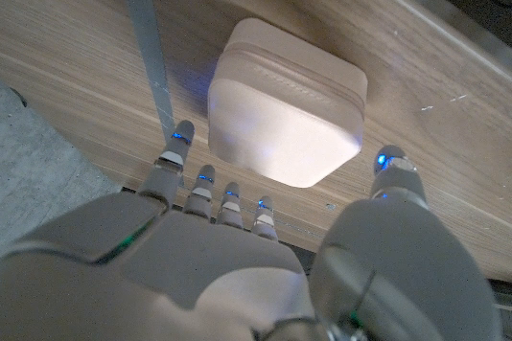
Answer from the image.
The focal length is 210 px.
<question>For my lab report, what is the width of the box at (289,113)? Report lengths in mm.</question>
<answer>Around 89 millimeters.</answer>
